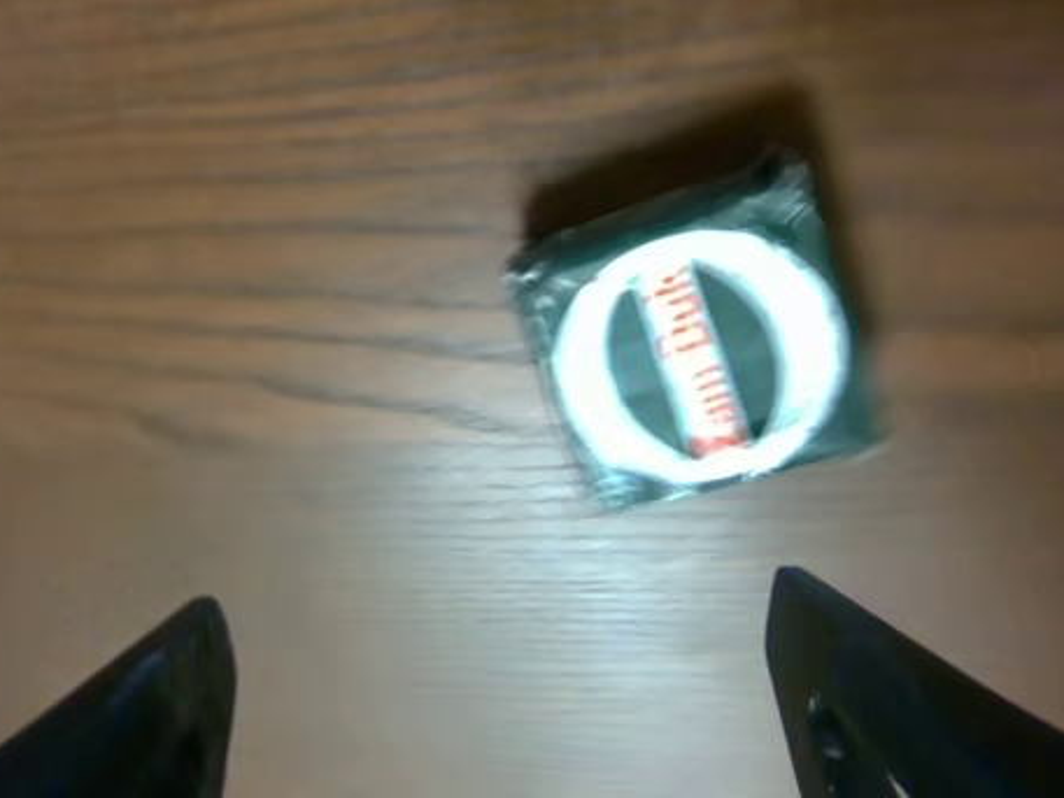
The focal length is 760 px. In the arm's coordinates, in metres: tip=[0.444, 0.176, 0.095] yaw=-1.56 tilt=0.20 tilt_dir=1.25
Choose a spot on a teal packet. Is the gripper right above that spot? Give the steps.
Teal packet: pixel (685, 312)
Going straight down, the gripper lands at: (551, 402)
Offset right in the image ~ 0.027 m
Offset up in the image ~ 0.023 m
Image right, in the arm's axes = (cos(yaw), sin(yaw)) = (cos(-1.56), sin(-1.56)) = (0.011, -1.000)
Image up, in the arm's axes = (-sin(yaw), cos(yaw)) = (1.000, 0.011)
Move = offset right * image right + offset up * image up = 0.027 * (0.011, -1.000) + 0.023 * (1.000, 0.011) = (0.023, -0.027) m
New position = tip + move = (0.444, 0.176) + (0.023, -0.027) = (0.467, 0.149) m
Length of the move = sqrt(0.023**2 + (-0.027)**2) = 0.035 m
Lined up (within 0.02 m)? 0.035 >= 0.02, so no
